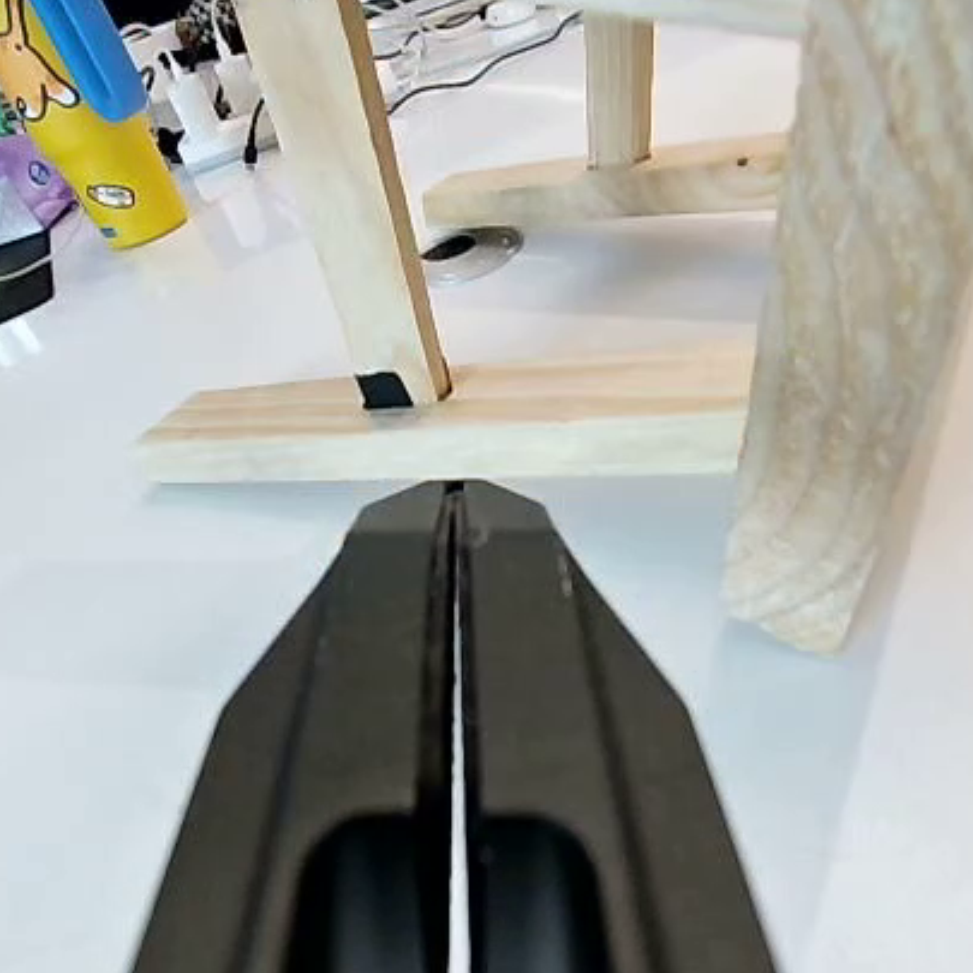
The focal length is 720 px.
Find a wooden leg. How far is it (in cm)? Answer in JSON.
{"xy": [303, 30], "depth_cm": 15.3}
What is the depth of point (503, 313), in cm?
30.7
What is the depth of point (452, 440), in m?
0.208
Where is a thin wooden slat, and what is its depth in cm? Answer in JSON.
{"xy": [630, 412], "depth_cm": 18.7}
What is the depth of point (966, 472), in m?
0.179
